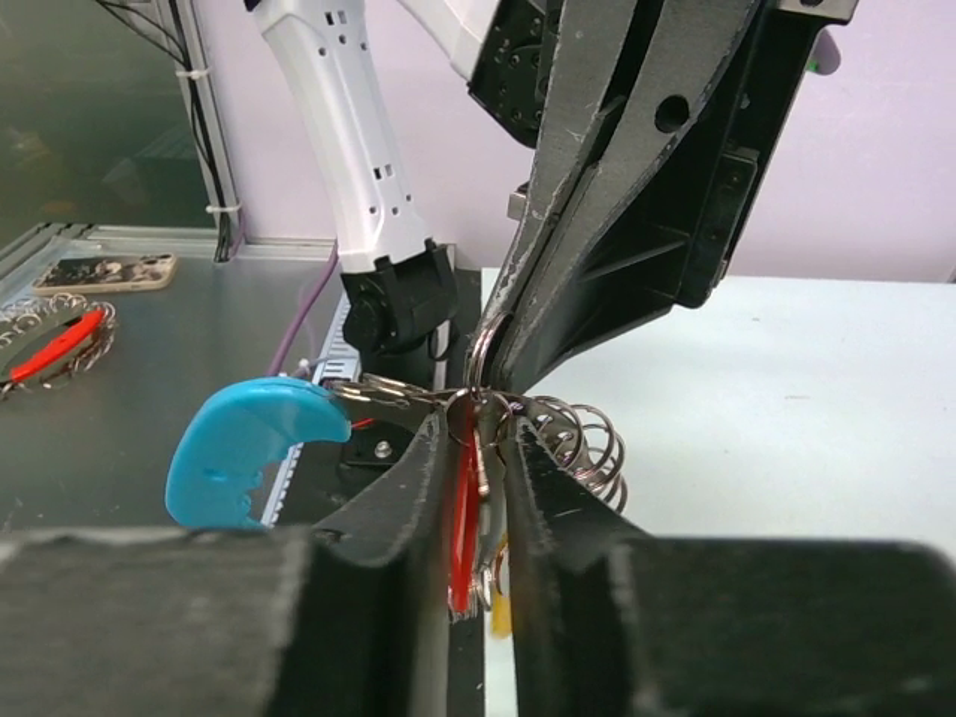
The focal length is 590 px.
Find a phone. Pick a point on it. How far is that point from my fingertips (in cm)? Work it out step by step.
Where the fingertips would meet: pixel (479, 428), depth ≈ 14.9 cm
Phone: pixel (94, 275), depth ≈ 67.8 cm
Ahead = object depth - fingertip depth = 67.8 - 14.9 = 52.9 cm
Right of the fingertips ≈ -45.5 cm
Down from the fingertips ≈ -11.8 cm
Distance = √(ahead² + right² + down²) = √(52.9² + (-45.5)² + (-11.8)²) = 70.8 cm
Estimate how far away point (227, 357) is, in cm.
58.0
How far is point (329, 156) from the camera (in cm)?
40.9
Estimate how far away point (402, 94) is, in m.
0.678
